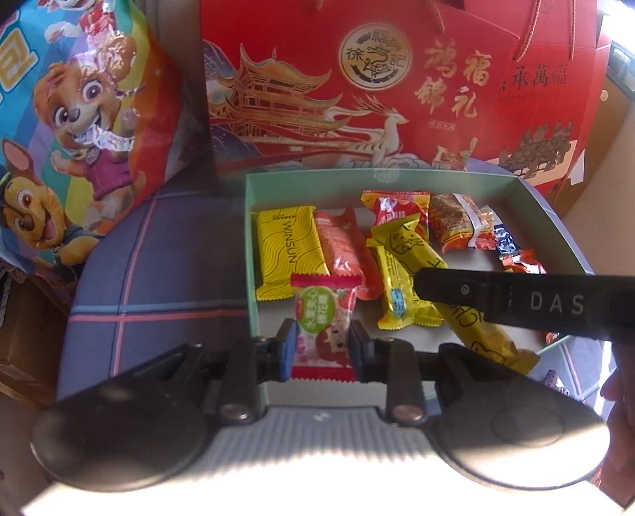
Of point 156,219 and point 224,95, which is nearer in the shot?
point 224,95

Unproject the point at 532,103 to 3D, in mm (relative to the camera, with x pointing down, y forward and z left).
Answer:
(-276, 379, -387)

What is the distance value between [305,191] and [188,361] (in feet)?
0.838

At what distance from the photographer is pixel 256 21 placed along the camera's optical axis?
0.611 ft

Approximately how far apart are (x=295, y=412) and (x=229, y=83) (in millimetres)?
271

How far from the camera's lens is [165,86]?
262 millimetres

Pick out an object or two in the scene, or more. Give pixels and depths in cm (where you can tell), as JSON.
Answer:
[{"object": "checked cloth", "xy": [158, 278], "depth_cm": 26.6}, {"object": "shallow green box", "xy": [249, 237]}, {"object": "red gift bag", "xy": [357, 79], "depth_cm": 24.5}, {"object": "yellow WINSUN packet", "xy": [284, 254], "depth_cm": 26.9}, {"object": "cartoon-dog snack bag", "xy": [79, 118]}, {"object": "long yellow snack bar", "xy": [492, 341]}]

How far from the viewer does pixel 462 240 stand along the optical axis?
29.3cm

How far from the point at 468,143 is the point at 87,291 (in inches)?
18.86

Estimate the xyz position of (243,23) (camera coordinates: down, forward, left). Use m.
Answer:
(-0.195, 0.186, 0.064)

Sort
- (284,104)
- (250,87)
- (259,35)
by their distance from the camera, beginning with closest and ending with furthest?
(259,35), (250,87), (284,104)

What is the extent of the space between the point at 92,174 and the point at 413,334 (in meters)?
0.368

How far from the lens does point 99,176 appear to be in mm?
248

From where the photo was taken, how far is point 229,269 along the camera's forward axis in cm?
28.1

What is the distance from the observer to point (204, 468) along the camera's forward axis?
42 mm

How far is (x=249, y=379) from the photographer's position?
0.243 feet

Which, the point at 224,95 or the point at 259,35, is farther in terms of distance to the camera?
the point at 224,95

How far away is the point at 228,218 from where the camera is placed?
323 millimetres
